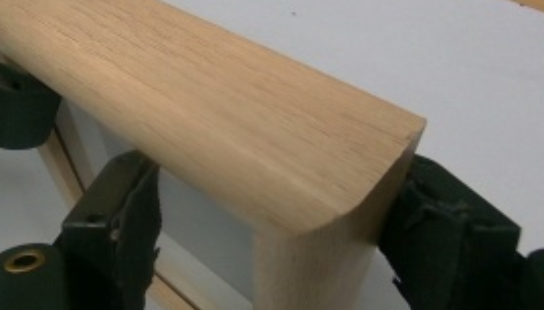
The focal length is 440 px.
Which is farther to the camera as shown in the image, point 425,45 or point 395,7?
point 395,7

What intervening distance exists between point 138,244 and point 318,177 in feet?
0.110

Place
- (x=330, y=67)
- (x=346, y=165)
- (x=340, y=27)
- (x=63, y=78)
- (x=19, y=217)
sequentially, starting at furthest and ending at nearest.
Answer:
(x=340, y=27)
(x=330, y=67)
(x=19, y=217)
(x=63, y=78)
(x=346, y=165)

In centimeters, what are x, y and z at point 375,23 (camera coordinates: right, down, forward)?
(6.9, -8.9, 30.9)

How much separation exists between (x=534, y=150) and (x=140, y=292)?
0.726ft

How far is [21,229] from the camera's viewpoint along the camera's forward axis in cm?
19.7

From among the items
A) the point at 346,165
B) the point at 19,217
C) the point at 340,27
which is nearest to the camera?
the point at 346,165

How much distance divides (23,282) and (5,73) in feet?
0.247

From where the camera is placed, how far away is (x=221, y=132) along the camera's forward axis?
0.226 feet

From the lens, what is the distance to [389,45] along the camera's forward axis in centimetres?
29.1

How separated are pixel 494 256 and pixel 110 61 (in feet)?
0.250

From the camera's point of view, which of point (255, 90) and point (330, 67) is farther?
point (330, 67)

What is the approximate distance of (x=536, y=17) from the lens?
1.018ft

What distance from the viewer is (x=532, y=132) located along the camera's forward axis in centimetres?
24.1

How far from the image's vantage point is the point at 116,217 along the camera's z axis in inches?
2.63

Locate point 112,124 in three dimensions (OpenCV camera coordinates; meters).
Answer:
(-0.031, -0.006, 0.083)

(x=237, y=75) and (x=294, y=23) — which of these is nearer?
(x=237, y=75)

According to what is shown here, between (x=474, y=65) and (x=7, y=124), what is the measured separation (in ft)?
0.841

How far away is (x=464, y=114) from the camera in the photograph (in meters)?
0.250

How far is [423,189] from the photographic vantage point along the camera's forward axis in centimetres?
8.2

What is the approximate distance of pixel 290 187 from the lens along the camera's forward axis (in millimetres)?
63

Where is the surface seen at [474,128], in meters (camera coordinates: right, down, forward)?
(0.105, -0.014, 0.243)

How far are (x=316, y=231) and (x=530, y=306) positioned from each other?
1.24 inches
